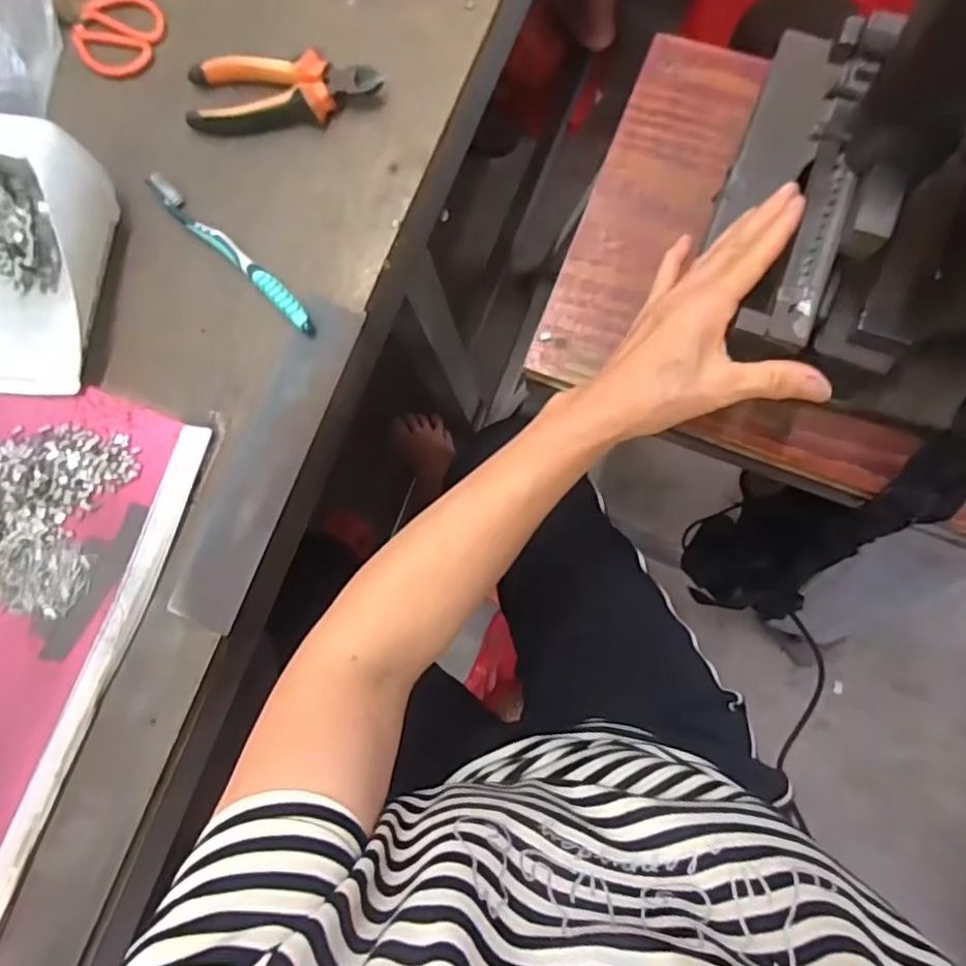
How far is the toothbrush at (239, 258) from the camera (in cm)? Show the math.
Edges: (146, 178), (316, 329)
Physical size parallel to the image plane ≈ 16.9 cm
Size in the image = √((316 − 146)² + (329 − 178)²) = 227 px
Focal length ≈ 620 px
Distance from the camera = focal length × physical size ÷ size in the image = 620 × 16.9 ÷ 227 = 46.2 cm
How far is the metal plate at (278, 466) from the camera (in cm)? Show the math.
Edges: (333, 303), (193, 620)
Physical size parallel to the image plane ≈ 24.9 cm
Size in the image = √((333 − 193)² + (620 − 303)²) = 347 px
Distance from the camera = focal length × physical size ÷ size in the image = 620 × 24.9 ÷ 347 = 44.5 cm
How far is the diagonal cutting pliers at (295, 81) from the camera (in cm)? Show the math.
Edges: (193, 84), (377, 70)
Physical size parallel to the image plane ≈ 14.1 cm
Size in the image = √((377 − 193)² + (84 − 70)²) = 185 px
Distance from the camera = focal length × physical size ÷ size in the image = 620 × 14.1 ÷ 185 = 47.3 cm
